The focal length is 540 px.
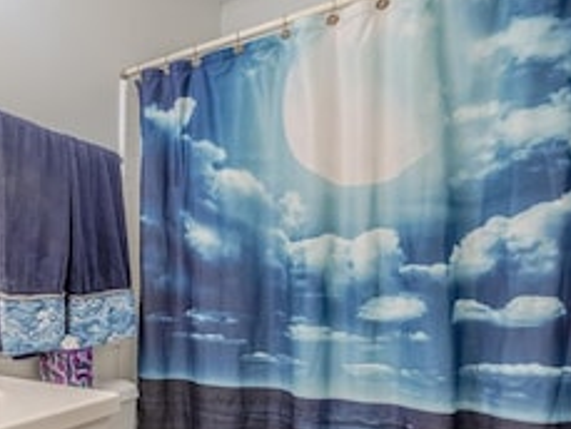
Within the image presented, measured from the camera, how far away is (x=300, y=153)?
1.60 m

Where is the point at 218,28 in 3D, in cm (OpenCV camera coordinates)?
(-32, -73, 232)

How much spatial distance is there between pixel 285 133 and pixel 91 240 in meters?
0.62

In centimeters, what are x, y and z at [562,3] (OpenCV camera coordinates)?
(51, -42, 146)

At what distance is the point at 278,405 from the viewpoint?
1.52 m

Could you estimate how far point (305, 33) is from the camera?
1.63 metres

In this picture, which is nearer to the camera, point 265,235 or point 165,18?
point 265,235

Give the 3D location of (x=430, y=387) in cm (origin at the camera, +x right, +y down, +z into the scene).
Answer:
(30, 41, 139)

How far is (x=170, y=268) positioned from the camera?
165cm

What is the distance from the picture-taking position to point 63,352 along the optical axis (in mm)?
1201

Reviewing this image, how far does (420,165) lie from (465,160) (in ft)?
0.29

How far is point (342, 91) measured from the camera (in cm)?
158

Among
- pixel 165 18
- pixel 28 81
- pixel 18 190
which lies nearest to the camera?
pixel 18 190

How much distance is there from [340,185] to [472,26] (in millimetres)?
434

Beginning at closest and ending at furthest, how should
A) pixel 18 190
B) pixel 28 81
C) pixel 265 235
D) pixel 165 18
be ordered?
pixel 18 190, pixel 28 81, pixel 265 235, pixel 165 18

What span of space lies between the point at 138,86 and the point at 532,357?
1.28 m

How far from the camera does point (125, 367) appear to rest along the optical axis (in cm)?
158

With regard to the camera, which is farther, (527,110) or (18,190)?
(527,110)

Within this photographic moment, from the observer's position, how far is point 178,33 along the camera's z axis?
2.04m

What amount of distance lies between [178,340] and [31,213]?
65cm

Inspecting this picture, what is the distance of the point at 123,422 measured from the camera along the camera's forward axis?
139 cm

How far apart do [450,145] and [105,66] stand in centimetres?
96

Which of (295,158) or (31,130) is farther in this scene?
(295,158)
